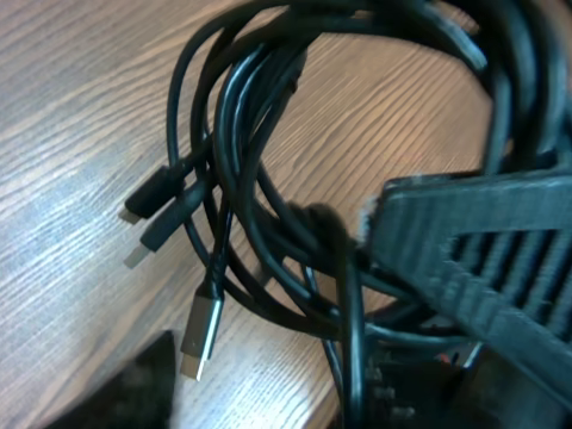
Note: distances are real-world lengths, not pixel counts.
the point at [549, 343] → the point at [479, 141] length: 0.48 metres
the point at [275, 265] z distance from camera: 0.11 metres
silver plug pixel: [196, 340]
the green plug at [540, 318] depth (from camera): green plug not found
